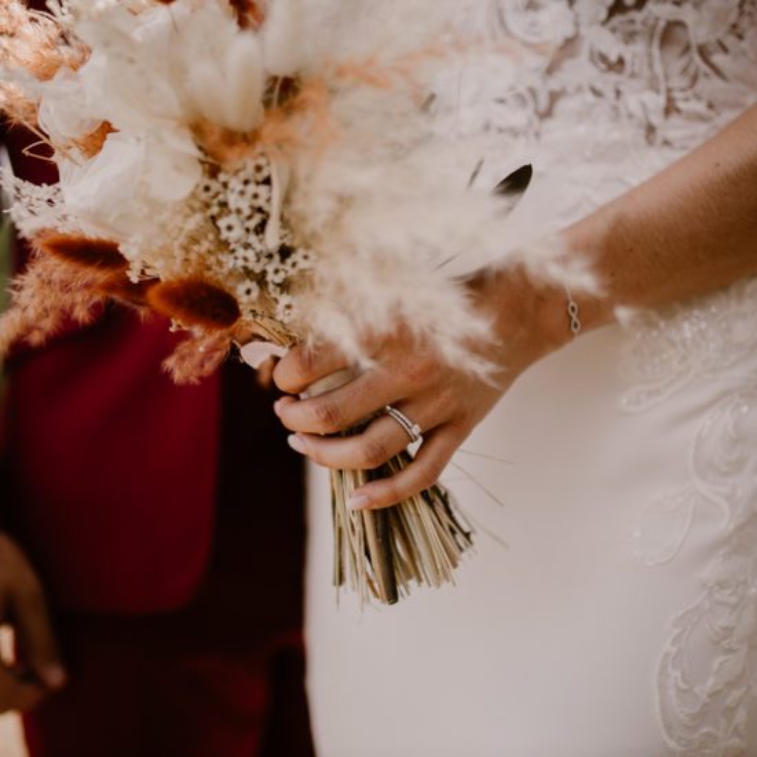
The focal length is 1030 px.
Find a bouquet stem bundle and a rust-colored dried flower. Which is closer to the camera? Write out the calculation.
Bouquet stem bundle: at (395, 538), depth ≈ 61.6 cm
Rust-colored dried flower: at (194, 303), depth ≈ 48.6 cm
Depths: 48.6 < 61.6
Closer: rust-colored dried flower
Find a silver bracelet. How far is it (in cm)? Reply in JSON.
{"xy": [573, 314], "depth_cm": 59.1}
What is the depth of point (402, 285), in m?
0.502
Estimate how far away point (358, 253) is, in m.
0.501
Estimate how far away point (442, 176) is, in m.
0.493
